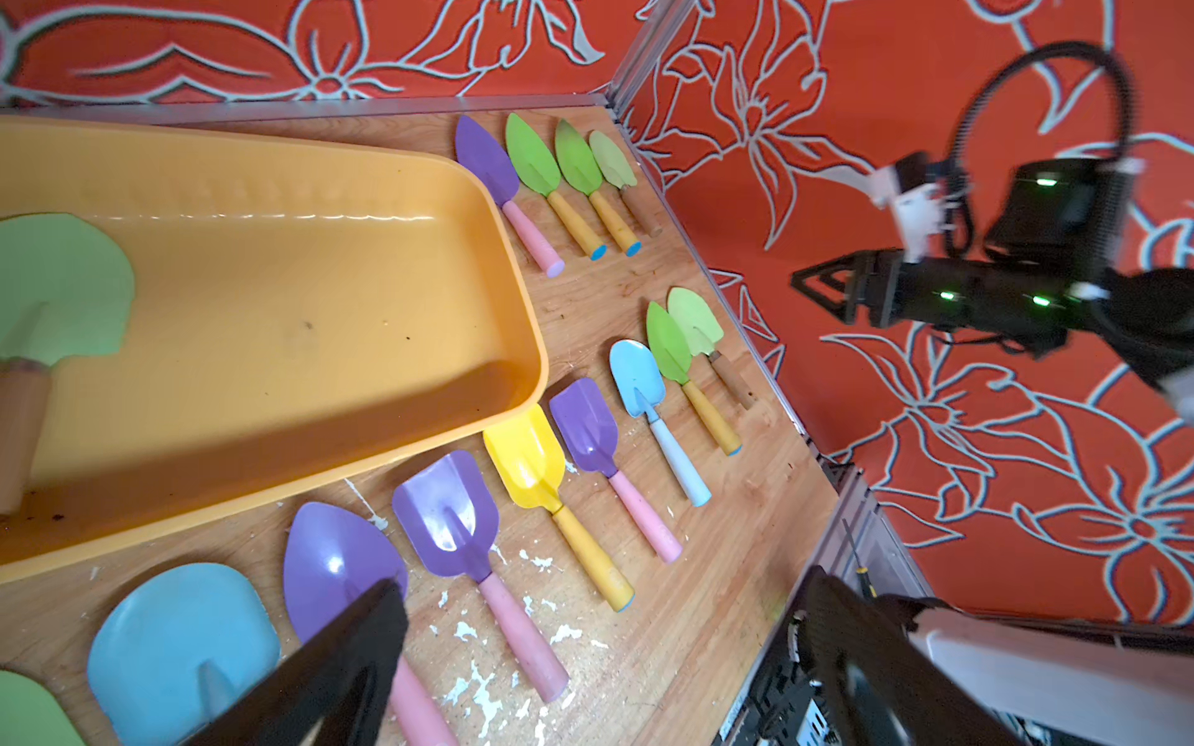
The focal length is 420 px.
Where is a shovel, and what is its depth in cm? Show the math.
Position in the image: (582, 413)
Edges: (567, 387), (643, 535)
Span in pixels = sqrt((643 - 567)**2 + (535 - 387)**2) = 166 px
Actual span ~ 16.8 cm
Depth = focal length * actual span / span in pixels = 420 * 16.8 / 166 = 42.5 cm
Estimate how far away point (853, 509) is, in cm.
67.4
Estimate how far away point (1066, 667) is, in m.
0.340
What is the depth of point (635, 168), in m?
0.687
